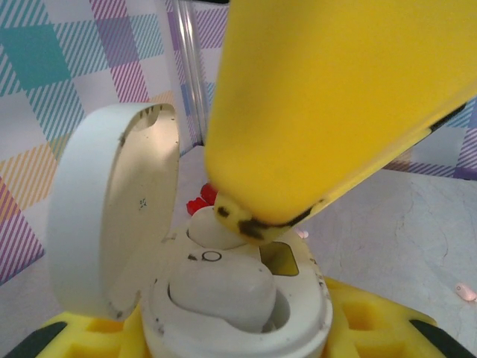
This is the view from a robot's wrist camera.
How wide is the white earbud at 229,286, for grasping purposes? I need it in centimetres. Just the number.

2.2

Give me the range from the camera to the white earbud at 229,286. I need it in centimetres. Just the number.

5.9

